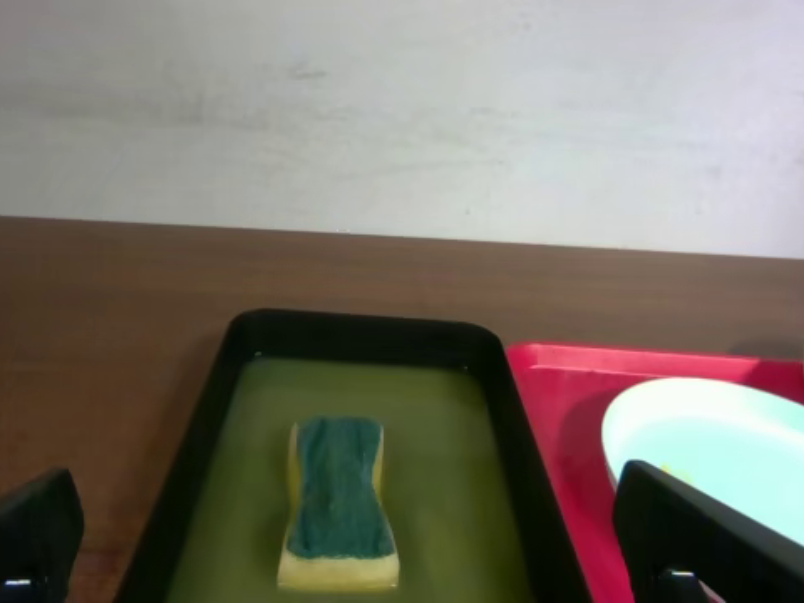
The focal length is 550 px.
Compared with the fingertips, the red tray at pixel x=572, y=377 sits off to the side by seventeen centimetres right.
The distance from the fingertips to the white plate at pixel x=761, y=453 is thirty-seven centimetres.
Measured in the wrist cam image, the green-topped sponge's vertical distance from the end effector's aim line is thirteen centimetres down.
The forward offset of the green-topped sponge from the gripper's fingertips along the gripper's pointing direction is nine centimetres.
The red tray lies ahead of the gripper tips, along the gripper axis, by twenty-seven centimetres.
